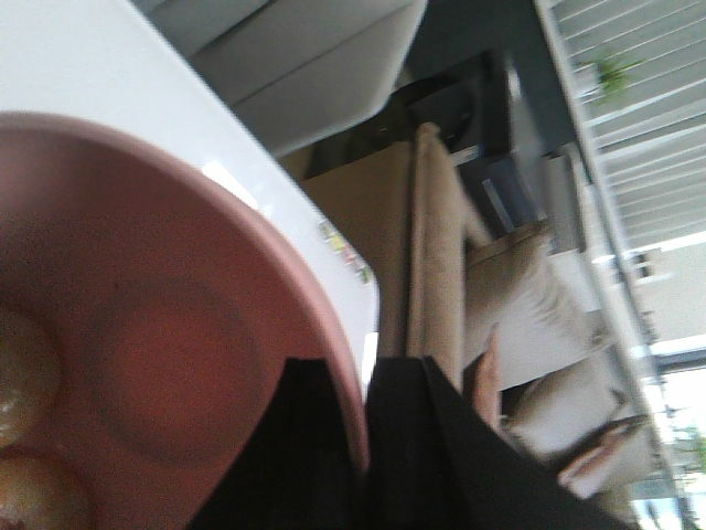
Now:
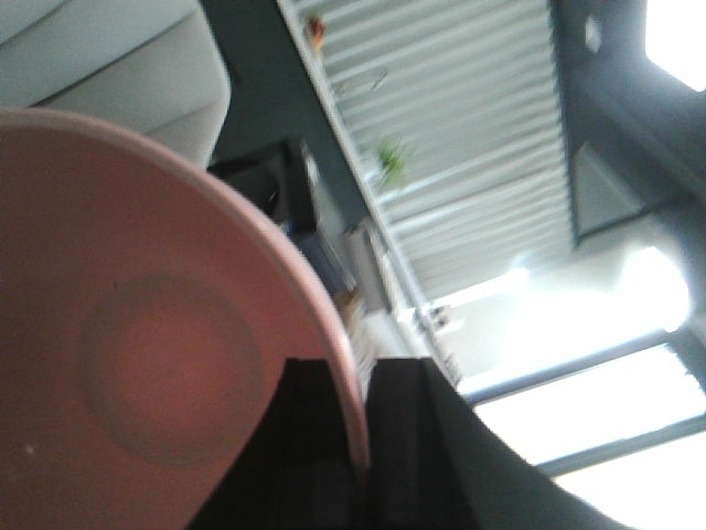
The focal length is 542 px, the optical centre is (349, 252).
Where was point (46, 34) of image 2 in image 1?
out of view
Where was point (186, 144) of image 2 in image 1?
[379, 49]
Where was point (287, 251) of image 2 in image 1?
moved
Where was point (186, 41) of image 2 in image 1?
out of view
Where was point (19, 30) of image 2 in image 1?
out of view
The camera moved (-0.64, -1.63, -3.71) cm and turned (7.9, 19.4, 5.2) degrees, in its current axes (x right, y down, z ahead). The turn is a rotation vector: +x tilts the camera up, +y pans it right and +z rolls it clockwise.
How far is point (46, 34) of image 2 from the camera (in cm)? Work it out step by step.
Match in image 1: out of view, so can't triangulate
Depth by eye ~ 87.6 cm
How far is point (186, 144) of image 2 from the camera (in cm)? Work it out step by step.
Match in image 1: (379, 49)
Lens distortion: small
Corrected for the turn = (379, 49) rotated by (-7.9, -19.4, -5.2) degrees = (178, 131)
Parallax in y = 131 - 144 = -13 px
Pixels from centre = 131 - 252 = -121 px
Depth = (focal length * move down - pixels from centre * move ahead) / parallax = (542 * (-1.63) - (-121) * (-3.71)) / (-13) = (-883.46 - 448.91) / (-13) = -1332.37 / (-13) = 102.5 cm
